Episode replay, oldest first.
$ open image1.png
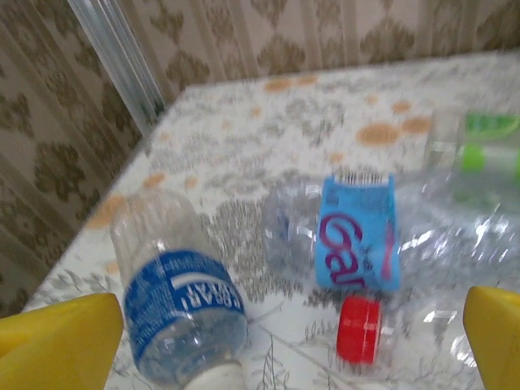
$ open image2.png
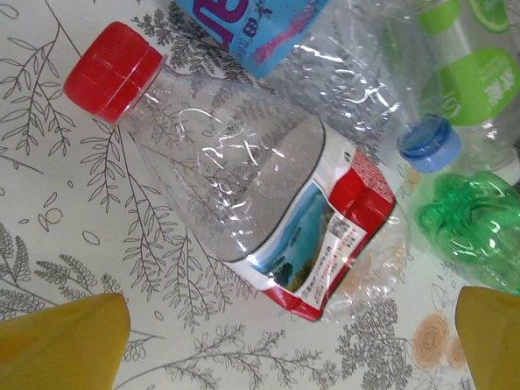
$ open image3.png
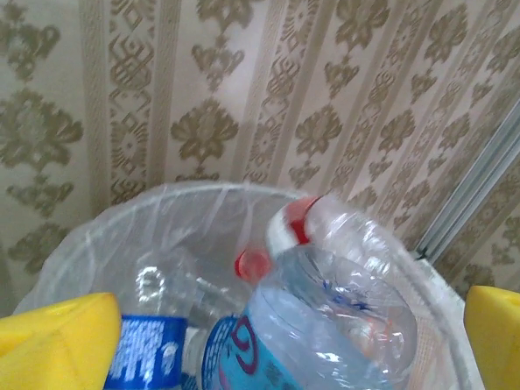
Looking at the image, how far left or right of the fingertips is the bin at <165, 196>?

Best guess: 94 millimeters to the left.

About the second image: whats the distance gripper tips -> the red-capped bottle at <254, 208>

I estimate 59 millimeters.

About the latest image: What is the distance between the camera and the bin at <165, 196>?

Roughly 266 millimeters.

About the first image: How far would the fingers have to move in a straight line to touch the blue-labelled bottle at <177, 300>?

Looks like 95 millimeters.

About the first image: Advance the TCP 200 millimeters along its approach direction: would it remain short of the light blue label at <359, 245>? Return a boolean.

false

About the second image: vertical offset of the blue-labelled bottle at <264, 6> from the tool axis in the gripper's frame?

You need 75 millimeters up.

